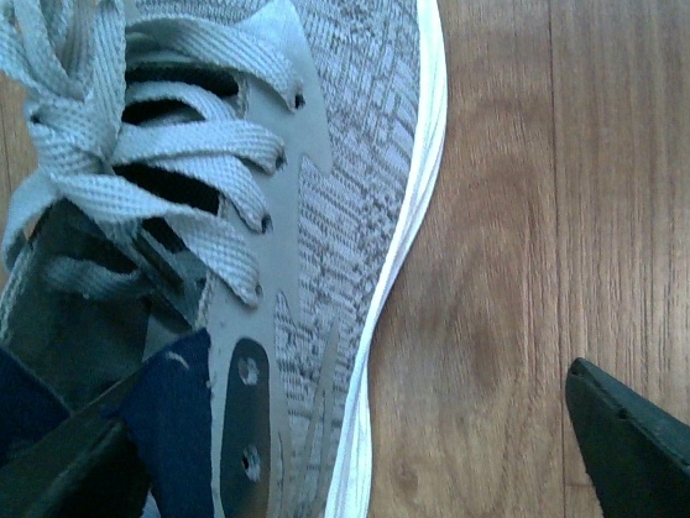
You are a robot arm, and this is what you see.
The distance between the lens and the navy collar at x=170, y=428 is 0.068 m.
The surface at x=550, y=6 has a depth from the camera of 0.151 m.
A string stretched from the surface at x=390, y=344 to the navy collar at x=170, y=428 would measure 0.108 m.
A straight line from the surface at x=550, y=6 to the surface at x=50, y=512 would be 0.173 m long.
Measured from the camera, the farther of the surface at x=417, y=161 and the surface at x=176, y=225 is the surface at x=417, y=161.
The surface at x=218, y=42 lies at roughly 0.094 m from the camera.
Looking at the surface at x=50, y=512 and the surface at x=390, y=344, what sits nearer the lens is the surface at x=50, y=512.
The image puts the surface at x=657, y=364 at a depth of 0.153 m.
